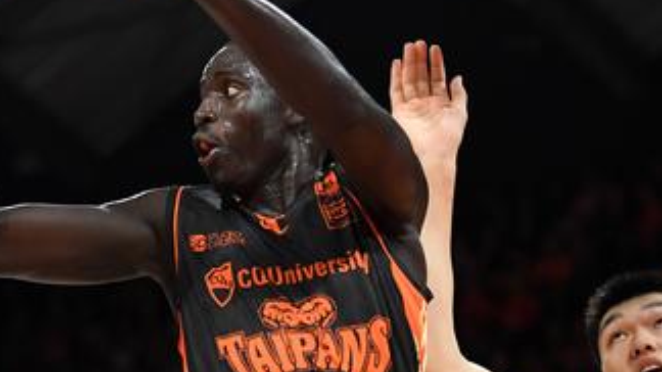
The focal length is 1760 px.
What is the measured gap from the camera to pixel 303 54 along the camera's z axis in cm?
328

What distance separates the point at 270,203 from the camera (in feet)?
12.2

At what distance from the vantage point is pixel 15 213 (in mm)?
3528

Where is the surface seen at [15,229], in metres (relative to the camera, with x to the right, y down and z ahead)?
(-0.64, 0.09, 3.52)

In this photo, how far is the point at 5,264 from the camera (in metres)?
3.52

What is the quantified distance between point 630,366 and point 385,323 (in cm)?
152

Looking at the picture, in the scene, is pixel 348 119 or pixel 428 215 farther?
pixel 428 215

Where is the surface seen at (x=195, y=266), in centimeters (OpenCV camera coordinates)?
(-28, 17, 364)

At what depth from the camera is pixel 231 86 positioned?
3.68 m

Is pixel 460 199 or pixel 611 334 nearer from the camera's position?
pixel 611 334

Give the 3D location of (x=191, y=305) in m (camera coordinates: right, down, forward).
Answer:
(-0.29, 0.25, 3.61)

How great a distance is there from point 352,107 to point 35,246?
712 mm

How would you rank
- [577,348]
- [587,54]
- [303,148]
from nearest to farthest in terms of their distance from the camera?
1. [303,148]
2. [577,348]
3. [587,54]

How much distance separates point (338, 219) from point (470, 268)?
1311cm

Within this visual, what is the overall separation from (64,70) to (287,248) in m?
14.7

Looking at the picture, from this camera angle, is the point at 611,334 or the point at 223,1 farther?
the point at 611,334

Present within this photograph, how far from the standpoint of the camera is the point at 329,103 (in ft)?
11.0

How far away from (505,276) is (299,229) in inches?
489

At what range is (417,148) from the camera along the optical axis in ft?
14.2

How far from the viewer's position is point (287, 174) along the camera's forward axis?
3734 mm

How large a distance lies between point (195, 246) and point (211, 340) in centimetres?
23

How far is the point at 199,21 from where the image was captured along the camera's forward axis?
16.9m

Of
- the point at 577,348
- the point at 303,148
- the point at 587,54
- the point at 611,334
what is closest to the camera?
the point at 303,148
